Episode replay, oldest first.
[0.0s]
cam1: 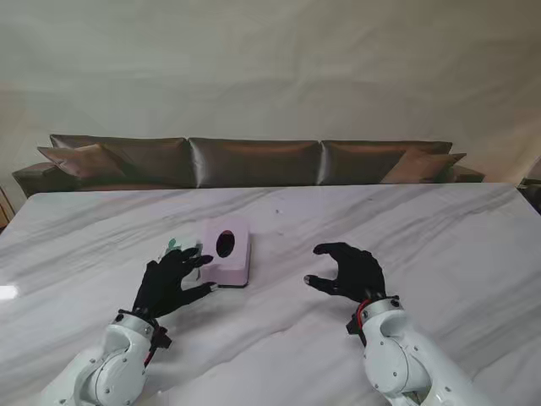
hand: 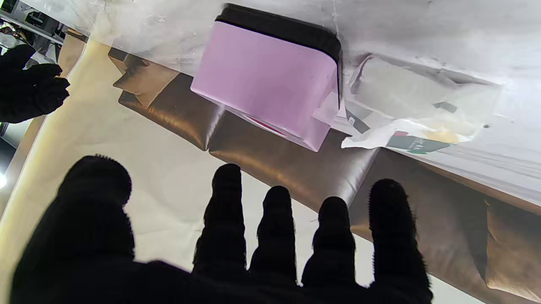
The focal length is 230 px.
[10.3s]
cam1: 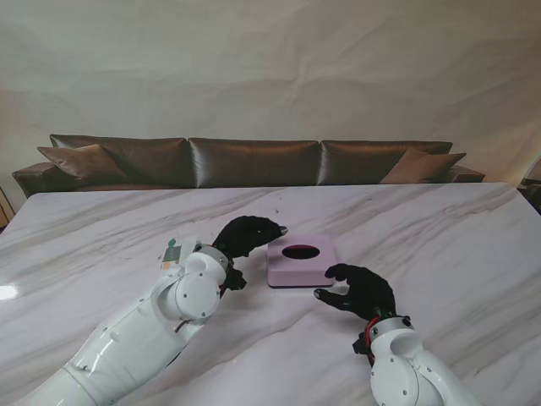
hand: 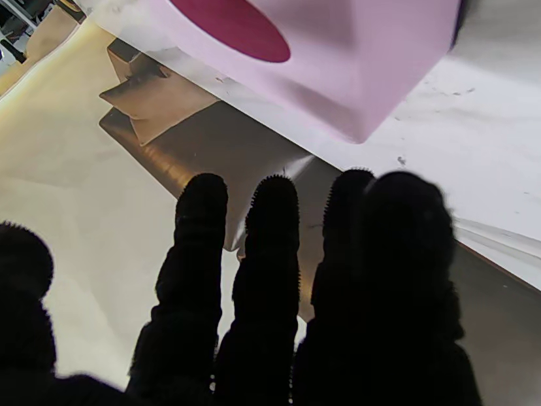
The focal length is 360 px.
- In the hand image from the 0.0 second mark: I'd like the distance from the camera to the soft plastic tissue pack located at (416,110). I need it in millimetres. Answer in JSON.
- {"result_mm": 156}
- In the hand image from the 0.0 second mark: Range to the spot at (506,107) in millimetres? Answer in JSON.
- {"result_mm": 161}
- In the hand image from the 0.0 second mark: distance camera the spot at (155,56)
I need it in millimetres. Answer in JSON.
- {"result_mm": 618}
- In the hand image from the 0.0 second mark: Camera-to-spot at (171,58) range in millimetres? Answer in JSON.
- {"result_mm": 542}
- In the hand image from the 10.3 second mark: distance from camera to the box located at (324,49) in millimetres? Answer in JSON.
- {"result_mm": 134}
